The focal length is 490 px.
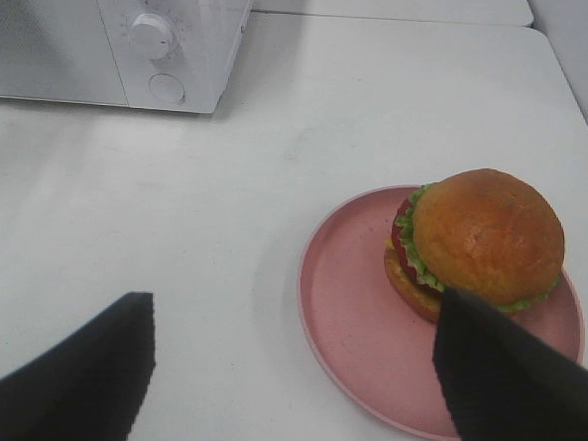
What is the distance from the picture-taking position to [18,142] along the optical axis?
0.512m

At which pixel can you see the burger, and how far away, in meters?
(480,242), 0.302 meters

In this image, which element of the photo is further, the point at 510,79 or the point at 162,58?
the point at 510,79

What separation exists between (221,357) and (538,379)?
0.313 metres

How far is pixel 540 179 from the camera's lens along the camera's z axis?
0.492 metres

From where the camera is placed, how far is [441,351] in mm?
119

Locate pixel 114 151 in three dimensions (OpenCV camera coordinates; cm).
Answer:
(-18.3, -7.1, 50.6)

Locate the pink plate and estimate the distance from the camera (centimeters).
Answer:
[354, 326], 38.2 centimeters

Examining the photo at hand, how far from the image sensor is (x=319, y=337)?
37.5cm

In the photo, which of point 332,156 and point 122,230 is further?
point 332,156

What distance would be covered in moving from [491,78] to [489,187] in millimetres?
339

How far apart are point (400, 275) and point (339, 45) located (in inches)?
14.92

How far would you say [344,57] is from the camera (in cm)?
62.0

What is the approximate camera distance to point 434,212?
1.056ft

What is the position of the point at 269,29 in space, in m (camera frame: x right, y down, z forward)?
(-0.033, -0.258, 0.659)

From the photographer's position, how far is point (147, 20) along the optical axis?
1.402ft

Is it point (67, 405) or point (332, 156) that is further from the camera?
point (332, 156)

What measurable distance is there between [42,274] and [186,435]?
0.605 ft

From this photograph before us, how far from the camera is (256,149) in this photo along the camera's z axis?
0.511 meters
